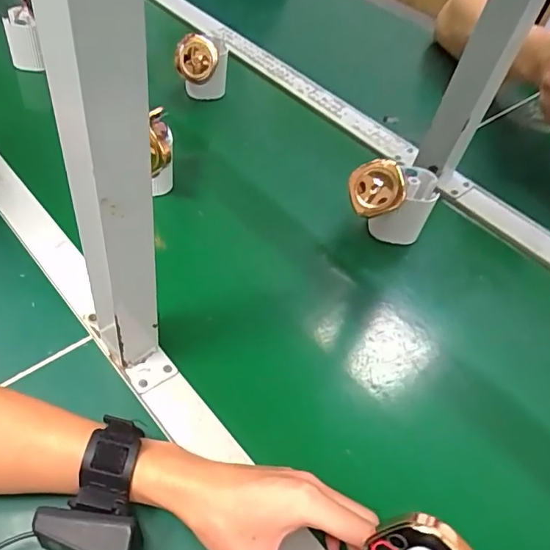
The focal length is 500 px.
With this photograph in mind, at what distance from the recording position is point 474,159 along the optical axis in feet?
2.50

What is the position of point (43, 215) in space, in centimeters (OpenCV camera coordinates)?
(-25.0, -6.3, 51.6)

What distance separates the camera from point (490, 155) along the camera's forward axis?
2.495ft

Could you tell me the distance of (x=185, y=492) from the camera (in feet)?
1.01

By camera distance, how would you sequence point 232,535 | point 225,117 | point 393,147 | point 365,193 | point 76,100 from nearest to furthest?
point 76,100 → point 232,535 → point 365,193 → point 393,147 → point 225,117

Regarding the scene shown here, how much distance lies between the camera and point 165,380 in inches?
16.28

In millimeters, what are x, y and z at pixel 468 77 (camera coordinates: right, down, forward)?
(194, -201, 574)

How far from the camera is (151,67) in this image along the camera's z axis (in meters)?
0.86

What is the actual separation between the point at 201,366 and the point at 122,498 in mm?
154

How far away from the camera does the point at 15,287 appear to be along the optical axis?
1.485 feet

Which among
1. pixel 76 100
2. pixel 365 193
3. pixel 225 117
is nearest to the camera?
pixel 76 100

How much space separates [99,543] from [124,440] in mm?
64

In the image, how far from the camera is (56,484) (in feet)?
1.03

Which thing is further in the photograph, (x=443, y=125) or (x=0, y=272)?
(x=443, y=125)

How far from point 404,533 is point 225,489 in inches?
4.27

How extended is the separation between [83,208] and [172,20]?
67.4cm

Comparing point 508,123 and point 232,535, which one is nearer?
point 232,535

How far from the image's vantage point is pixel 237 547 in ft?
0.97

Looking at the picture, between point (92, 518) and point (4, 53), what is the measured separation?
745mm

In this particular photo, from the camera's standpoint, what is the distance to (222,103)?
2.490ft

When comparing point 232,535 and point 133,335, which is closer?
point 232,535

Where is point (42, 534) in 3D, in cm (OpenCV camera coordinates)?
(-15.0, 16.7, 29.1)

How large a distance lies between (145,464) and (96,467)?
0.03 meters
